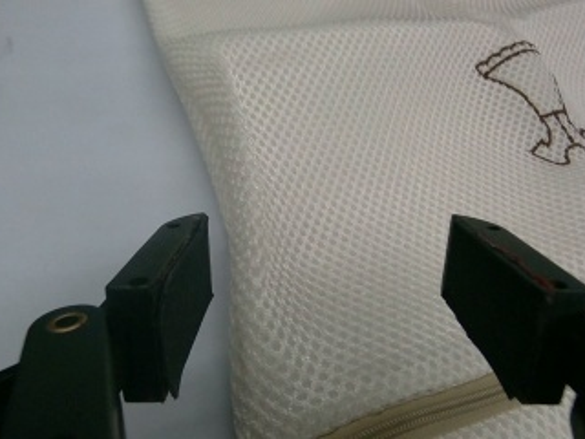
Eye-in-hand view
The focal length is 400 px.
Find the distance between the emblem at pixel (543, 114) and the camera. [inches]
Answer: 8.3 in from the camera.
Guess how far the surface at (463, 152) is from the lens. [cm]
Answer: Around 20.0 cm.
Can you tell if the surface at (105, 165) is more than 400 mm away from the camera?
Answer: Nope
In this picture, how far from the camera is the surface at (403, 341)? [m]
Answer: Maybe 0.140 m.
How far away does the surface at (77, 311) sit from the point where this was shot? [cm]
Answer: Somewhere near 6.8 cm.
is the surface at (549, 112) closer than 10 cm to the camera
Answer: Nope
